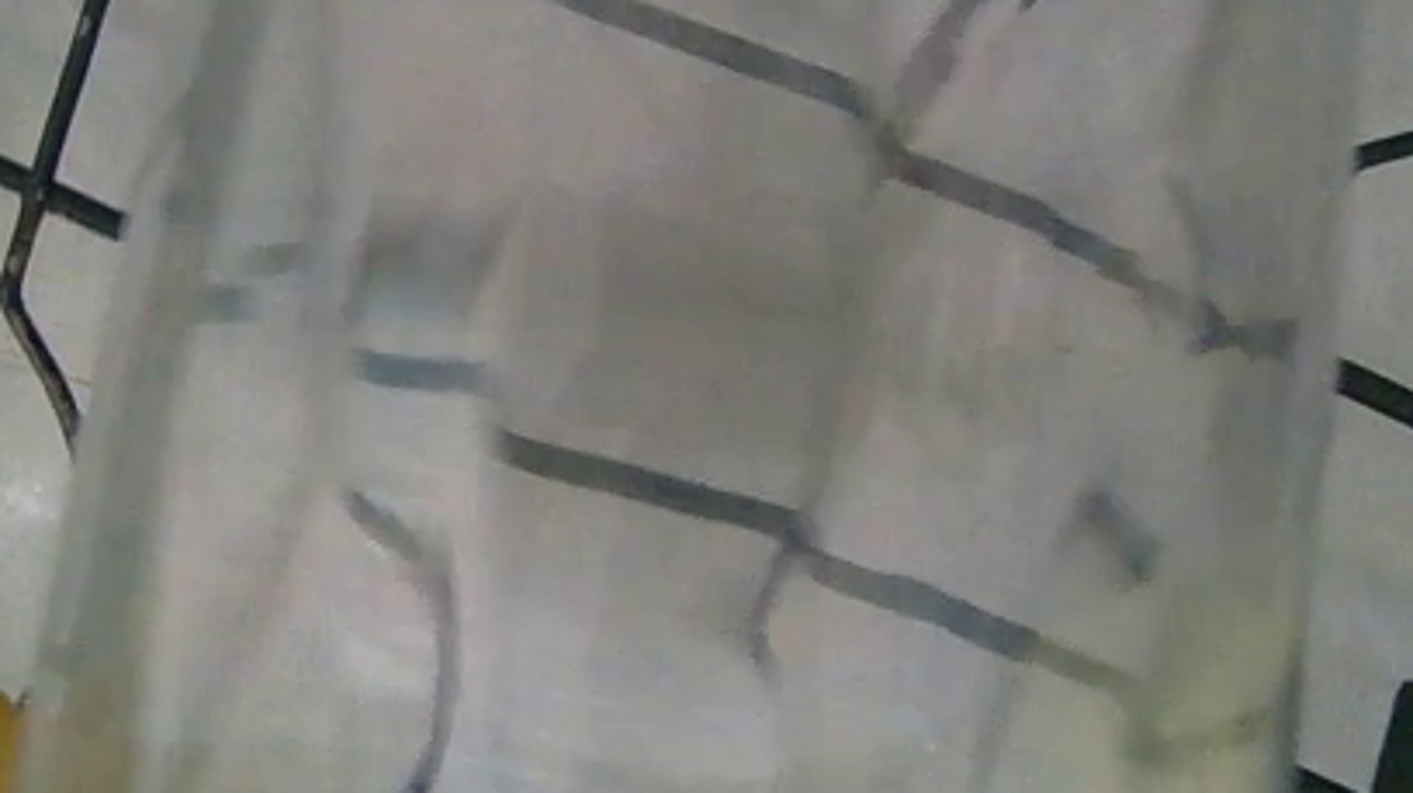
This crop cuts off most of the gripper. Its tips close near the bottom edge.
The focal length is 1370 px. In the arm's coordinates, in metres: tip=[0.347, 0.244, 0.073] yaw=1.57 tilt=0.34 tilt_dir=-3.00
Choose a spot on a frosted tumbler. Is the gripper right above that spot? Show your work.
Frosted tumbler: at (680, 597)
Where the gripper would land: (731, 497)
Offset right in the image ≈ -0.006 m
Offset up in the image ≈ -0.012 m
Image right, in the arm's axes = (cos(yaw), sin(yaw)) = (cos(1.57), sin(1.57)) = (0.001, 1.000)
Image up, in the arm's axes = (-sin(yaw), cos(yaw)) = (-1.000, 0.001)
Move = offset right × image right + offset up × image up = -0.006 × (0.001, 1.000) + (-0.012) × (-1.000, 0.001) = (0.012, -0.006) m
New position = tip + move = (0.347, 0.244) + (0.012, -0.006) = (0.359, 0.238) m
Distance to move = √(0.012² + (-0.006)²) = 0.013 m
Lined up (within 0.02 m)? 0.013 < 0.02, so yes
